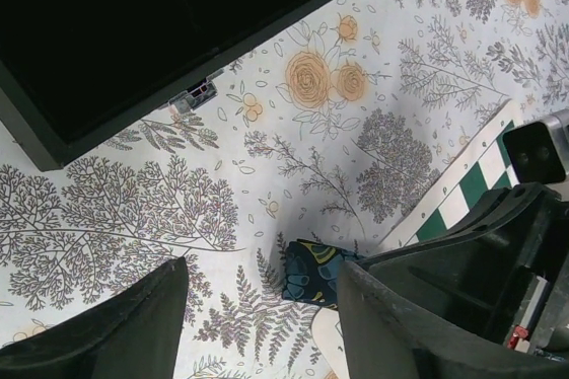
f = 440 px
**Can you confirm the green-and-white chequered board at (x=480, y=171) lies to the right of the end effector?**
yes

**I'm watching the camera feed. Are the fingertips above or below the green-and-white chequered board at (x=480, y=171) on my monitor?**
below

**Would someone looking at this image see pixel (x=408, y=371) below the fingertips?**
yes

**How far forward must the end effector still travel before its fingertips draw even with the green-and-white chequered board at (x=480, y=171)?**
around 223 mm

